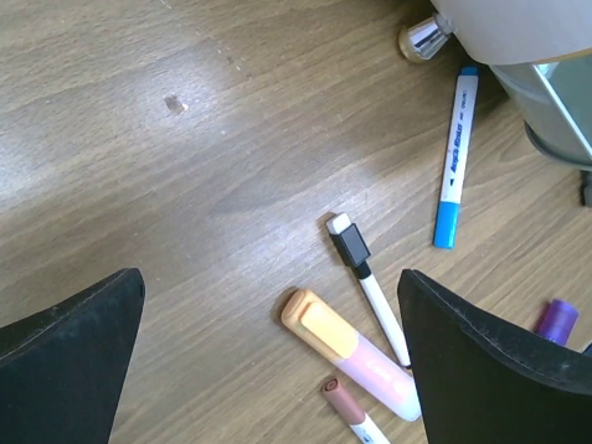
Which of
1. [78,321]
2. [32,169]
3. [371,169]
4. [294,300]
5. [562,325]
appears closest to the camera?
[78,321]

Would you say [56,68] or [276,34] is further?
[276,34]

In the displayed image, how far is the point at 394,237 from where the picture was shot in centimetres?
30.8

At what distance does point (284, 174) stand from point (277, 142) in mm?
18

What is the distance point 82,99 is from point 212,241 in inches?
3.59

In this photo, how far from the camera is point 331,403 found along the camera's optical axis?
0.936 feet

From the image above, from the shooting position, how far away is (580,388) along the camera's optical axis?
6.2 cm

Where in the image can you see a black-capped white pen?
[367, 288]

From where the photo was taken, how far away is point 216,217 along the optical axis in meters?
0.25

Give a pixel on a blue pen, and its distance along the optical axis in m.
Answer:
[456, 158], 0.321 m

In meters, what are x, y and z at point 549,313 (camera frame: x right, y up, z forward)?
(0.194, -0.070, 0.373)

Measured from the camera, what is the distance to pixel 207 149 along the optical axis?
24.9 cm

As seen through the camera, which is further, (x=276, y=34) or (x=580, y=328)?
(x=580, y=328)

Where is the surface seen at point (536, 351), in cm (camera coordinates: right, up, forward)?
(4.2, -2.3, 8.4)

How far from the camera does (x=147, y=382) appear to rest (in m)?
0.24

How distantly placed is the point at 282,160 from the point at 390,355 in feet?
0.46

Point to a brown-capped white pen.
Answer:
[380,443]

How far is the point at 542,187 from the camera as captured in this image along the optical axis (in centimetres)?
37.8

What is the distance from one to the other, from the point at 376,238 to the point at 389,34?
128 mm

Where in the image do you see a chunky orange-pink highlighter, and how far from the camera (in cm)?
(355,356), 27.6 cm

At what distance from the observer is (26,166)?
0.687 ft
